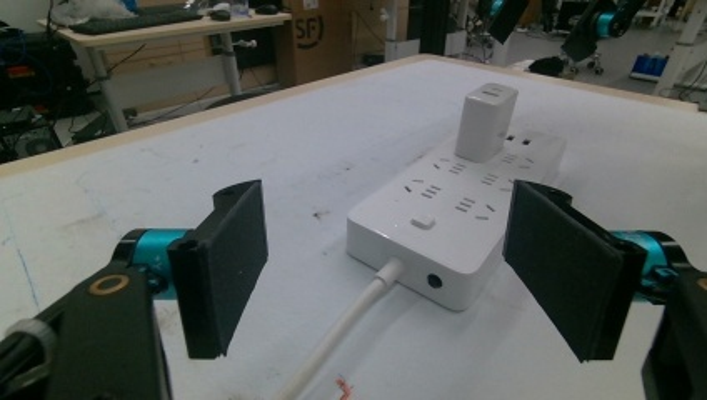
how far away is pixel (509, 327) from pixel (397, 47)
Answer in meters. -> About 2.330 m
Estimate how far from the lens pixel (397, 47) is. Answer in meters. -> About 2.275 m
Please report the distance between the lens and pixel (120, 160). Answer in meters. -> About 0.356 m
